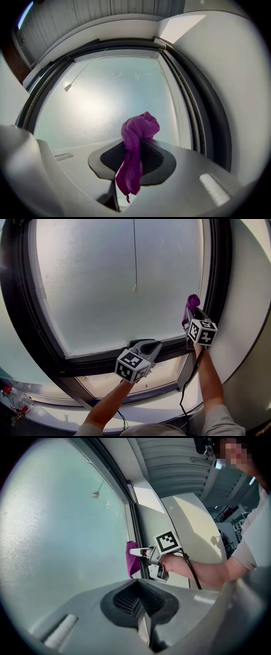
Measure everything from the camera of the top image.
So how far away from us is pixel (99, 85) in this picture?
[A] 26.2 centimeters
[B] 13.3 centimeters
[A] 26.2 centimeters
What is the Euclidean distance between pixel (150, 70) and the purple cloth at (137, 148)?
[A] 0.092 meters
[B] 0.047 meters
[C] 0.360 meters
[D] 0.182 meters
[C] 0.360 meters
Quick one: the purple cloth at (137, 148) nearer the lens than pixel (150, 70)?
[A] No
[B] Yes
[B] Yes
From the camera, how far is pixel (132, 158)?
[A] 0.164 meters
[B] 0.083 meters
[B] 0.083 meters
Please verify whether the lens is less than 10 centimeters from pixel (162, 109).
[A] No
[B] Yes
[A] No
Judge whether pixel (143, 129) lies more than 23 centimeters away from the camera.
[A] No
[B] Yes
[A] No
